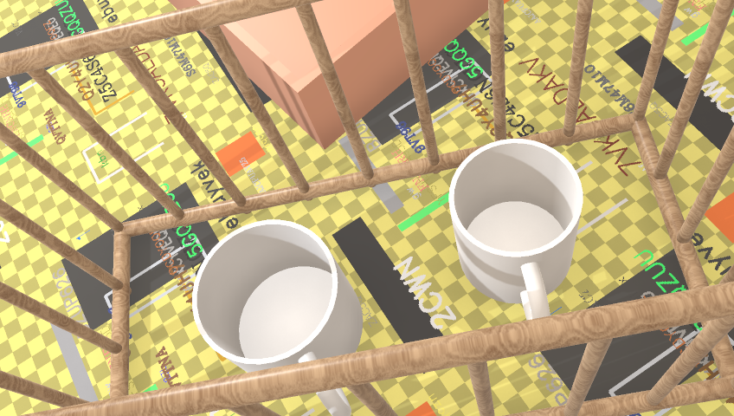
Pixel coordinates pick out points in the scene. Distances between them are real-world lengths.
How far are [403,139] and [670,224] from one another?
19.0 cm

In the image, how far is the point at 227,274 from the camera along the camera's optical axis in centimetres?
45.1

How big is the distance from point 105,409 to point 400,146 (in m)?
0.311

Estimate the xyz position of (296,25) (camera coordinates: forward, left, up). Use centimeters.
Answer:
(58.7, 5.8, 15.0)

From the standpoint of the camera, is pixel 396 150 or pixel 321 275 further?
pixel 396 150

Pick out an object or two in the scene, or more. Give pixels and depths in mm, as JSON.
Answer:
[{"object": "mug", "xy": [277, 302], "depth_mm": 484}]

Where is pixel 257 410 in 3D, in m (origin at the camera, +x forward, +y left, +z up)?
(0.289, 0.044, -0.082)

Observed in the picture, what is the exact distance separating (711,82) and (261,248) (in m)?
0.330

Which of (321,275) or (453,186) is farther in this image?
(321,275)

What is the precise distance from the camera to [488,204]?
48.0 cm

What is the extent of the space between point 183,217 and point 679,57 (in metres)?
0.374

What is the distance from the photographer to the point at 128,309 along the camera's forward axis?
49.8 centimetres

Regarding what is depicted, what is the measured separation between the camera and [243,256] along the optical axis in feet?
1.487

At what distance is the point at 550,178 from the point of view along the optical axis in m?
0.434

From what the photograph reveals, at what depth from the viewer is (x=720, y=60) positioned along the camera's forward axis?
505 mm

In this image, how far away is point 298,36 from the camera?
0.582 metres

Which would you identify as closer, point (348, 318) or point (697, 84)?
point (697, 84)

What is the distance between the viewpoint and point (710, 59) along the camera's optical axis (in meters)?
0.349
